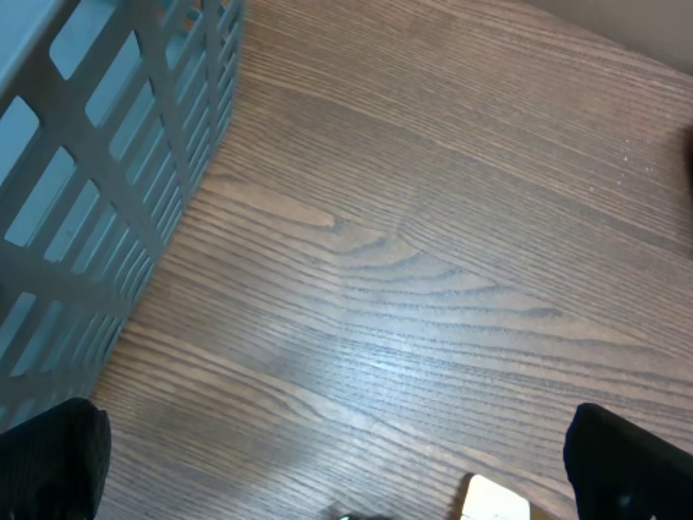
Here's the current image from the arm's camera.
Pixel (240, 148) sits 34 cm from the camera.
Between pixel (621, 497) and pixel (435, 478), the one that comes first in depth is pixel (621, 497).
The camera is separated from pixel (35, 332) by 16 cm.
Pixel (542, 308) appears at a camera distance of 36 cm.
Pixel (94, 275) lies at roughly 19 cm from the camera.
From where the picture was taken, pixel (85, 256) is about 17 cm away.
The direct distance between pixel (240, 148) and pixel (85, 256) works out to 19 cm.
